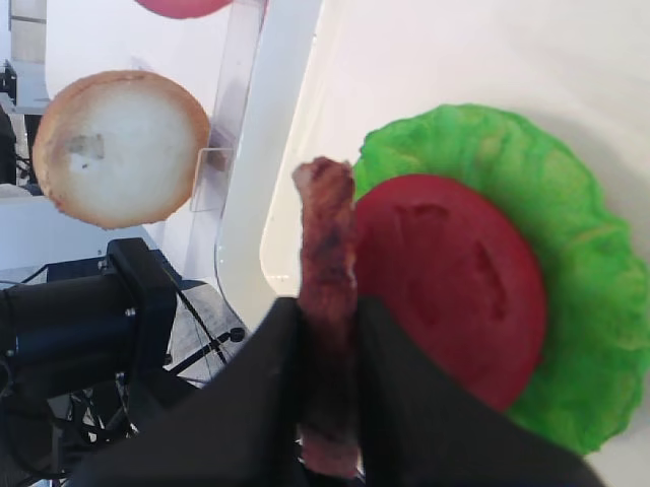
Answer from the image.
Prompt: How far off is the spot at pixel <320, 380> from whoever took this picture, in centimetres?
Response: The spot at pixel <320, 380> sits about 10.9 cm away.

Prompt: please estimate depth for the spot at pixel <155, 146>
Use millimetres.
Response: The spot at pixel <155, 146> sits about 287 mm away.

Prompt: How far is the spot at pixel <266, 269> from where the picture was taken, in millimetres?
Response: The spot at pixel <266, 269> sits about 293 mm away.

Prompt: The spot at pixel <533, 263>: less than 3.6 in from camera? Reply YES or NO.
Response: NO.

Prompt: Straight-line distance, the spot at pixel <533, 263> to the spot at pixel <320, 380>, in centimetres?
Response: About 7.1 cm apart.

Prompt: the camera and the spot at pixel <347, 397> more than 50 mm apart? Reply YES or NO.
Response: YES.

